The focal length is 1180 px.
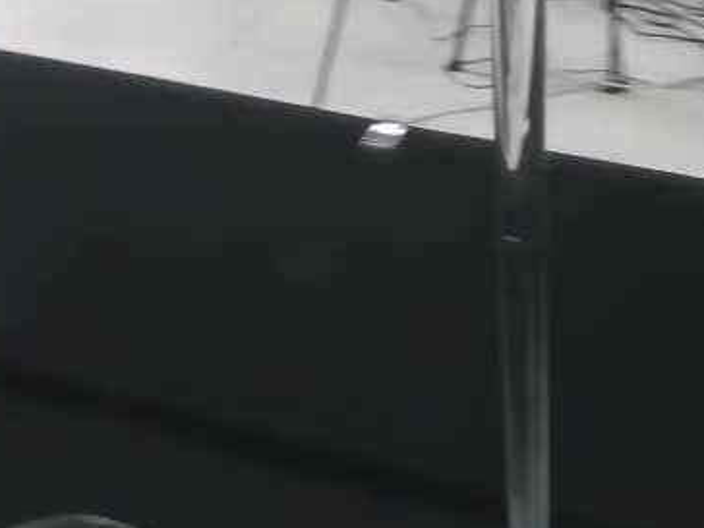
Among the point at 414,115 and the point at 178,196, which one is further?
the point at 414,115

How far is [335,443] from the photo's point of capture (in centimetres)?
58.4

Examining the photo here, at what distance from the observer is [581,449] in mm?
586

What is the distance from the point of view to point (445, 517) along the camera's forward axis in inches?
21.53

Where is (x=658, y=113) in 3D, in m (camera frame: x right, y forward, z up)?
(0.655, 2.518, 0.323)

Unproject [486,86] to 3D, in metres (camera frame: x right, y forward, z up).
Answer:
(0.298, 2.597, 0.395)

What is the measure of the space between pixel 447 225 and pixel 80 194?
23.9 centimetres

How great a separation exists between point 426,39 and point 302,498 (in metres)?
2.333

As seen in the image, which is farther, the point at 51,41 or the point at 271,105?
the point at 51,41

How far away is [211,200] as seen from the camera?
0.765 m

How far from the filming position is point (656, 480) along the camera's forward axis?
57.0 centimetres

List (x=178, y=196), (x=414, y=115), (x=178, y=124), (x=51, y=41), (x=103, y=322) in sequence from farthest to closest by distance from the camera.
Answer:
(x=51, y=41) > (x=414, y=115) > (x=178, y=124) > (x=178, y=196) > (x=103, y=322)

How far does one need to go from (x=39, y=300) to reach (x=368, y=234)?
0.661 ft

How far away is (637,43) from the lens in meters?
2.799

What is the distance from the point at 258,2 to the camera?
2.947m

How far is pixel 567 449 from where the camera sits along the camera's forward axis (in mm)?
585

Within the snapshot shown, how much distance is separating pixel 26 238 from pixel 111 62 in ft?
6.589
